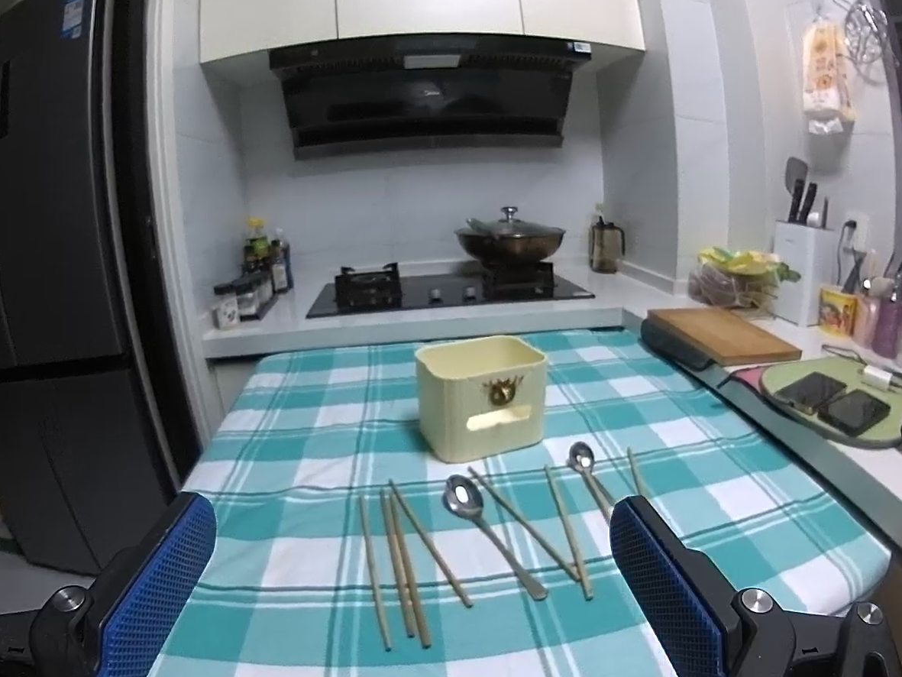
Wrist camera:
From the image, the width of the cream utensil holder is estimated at 17.5 cm.
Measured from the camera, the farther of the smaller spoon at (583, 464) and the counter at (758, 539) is the smaller spoon.
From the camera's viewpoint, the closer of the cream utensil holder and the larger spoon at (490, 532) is the larger spoon.
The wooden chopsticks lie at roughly 44.8 cm from the camera.
